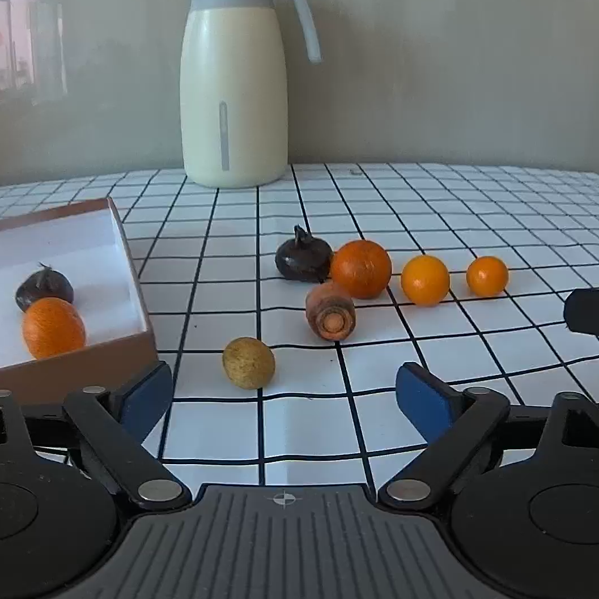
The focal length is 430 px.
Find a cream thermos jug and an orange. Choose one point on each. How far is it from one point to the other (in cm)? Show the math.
Cream thermos jug: pixel (233, 57), depth ≈ 42.7 cm
Orange: pixel (362, 264), depth ≈ 27.9 cm
Gap across the image ≈ 25.4 cm
Depth gap = 42.7 − 27.9 = 14.8 cm
Distance = √(gap across the image² + depth gap²) = √(25.4² + 14.8²) = 29.4 cm
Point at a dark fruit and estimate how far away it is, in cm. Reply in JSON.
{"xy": [47, 282], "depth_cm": 25.7}
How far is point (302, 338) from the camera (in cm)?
25.7
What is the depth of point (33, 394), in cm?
17.0
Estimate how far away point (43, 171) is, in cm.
58.1
